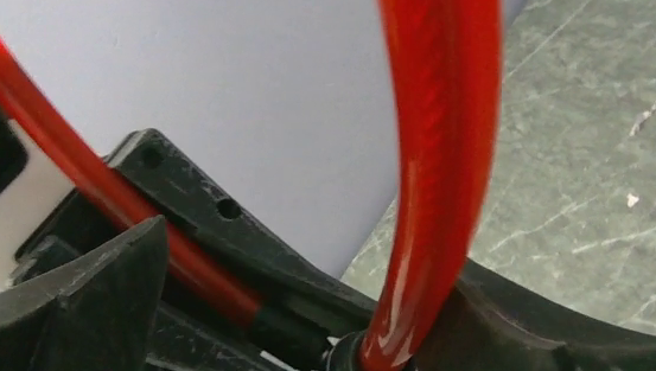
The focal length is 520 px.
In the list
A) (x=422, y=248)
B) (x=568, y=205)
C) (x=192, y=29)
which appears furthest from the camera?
(x=192, y=29)

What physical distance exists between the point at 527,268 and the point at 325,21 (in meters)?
0.40

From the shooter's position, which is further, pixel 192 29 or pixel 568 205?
pixel 192 29

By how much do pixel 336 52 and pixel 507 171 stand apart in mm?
276

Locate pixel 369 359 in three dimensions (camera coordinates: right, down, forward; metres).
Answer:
(0.011, 0.046, 0.140)

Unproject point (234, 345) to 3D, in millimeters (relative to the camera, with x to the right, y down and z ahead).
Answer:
(-29, 50, 161)

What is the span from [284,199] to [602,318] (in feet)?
1.52

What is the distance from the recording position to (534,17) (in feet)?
2.22

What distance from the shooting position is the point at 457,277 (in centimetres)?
9.5

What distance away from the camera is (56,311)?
0.08 m

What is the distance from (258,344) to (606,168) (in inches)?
17.22

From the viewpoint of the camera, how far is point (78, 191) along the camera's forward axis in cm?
16.9

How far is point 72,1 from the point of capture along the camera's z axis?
610 millimetres

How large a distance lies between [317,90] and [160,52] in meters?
0.22

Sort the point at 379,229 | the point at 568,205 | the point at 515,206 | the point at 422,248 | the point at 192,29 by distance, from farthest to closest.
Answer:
the point at 379,229
the point at 192,29
the point at 515,206
the point at 568,205
the point at 422,248

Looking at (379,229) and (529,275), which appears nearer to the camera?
(529,275)

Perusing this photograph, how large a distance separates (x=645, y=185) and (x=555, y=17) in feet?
0.91

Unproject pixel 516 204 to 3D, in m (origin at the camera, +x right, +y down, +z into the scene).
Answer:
(0.207, 0.020, 0.579)

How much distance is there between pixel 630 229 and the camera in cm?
45.5

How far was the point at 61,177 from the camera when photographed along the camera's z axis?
170mm

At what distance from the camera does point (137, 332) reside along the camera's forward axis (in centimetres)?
11.7

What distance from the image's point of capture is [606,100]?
52.8cm
